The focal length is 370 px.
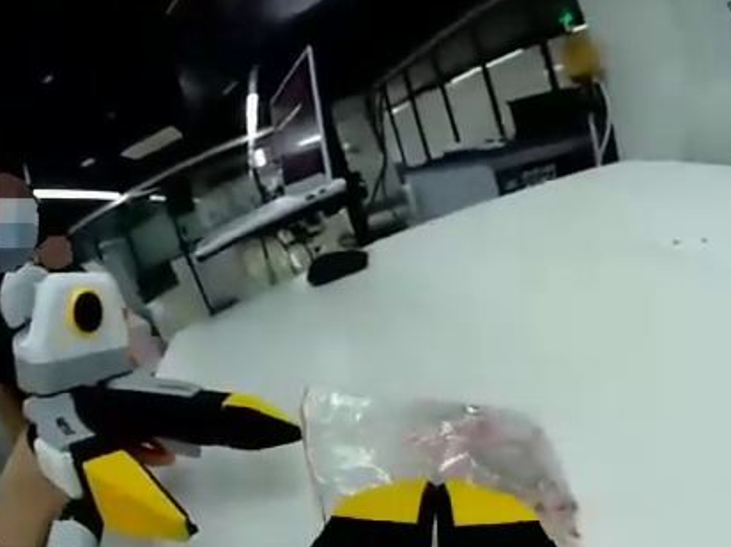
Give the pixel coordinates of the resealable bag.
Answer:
(438,443)

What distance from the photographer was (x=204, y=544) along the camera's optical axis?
0.154m

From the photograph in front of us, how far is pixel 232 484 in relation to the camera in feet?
0.651

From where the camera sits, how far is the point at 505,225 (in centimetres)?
54.1

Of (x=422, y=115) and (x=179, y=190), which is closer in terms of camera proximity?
(x=179, y=190)

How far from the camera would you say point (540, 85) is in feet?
10.164

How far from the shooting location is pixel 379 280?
1.555ft

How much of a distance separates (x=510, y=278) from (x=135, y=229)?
477.3 centimetres

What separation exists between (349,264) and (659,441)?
1.529ft

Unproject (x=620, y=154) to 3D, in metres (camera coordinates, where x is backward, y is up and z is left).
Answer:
(-1.990, 0.848, -1.653)

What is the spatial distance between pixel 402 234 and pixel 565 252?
356mm

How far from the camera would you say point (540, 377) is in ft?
0.659

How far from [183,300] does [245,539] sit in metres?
4.057

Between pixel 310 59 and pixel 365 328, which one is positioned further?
pixel 310 59

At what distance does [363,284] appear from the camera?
1.583 feet

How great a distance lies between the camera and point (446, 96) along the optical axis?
4.255m

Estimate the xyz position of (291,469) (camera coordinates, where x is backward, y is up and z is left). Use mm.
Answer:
(-198, -115, 48)

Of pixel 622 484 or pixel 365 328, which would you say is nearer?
pixel 622 484
